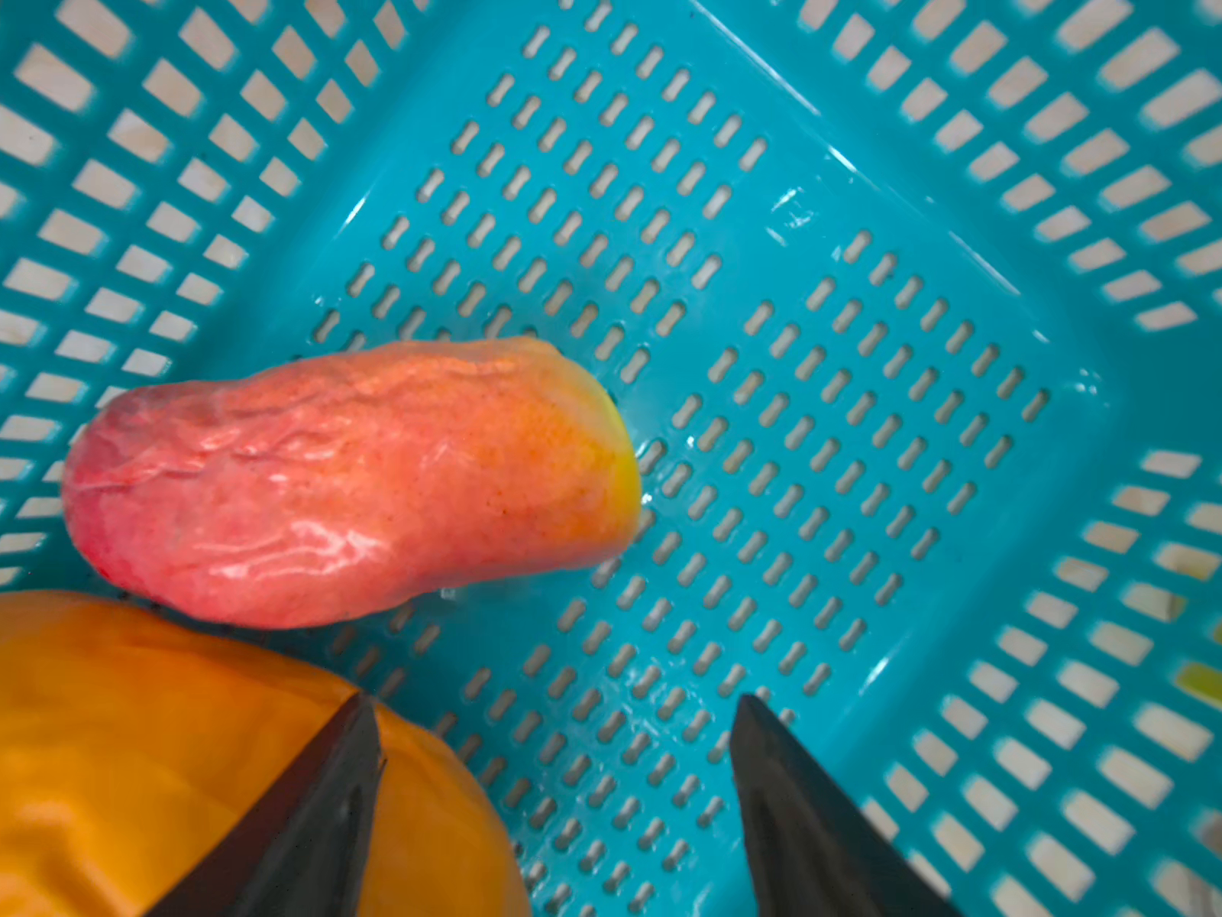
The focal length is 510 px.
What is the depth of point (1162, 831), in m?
0.098
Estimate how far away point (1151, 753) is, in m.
0.103
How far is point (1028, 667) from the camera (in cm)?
12.5
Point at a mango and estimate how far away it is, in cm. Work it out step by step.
Location: (326, 488)
Edges: (70, 535), (627, 436)
Size in pixels = sqrt((627 - 70)**2 + (535 - 436)**2) = 566 px
Physical size ~ 10.9 cm
Distance = focal length * physical size / size in pixels = 510 * 10.9 / 566 = 9.8 cm
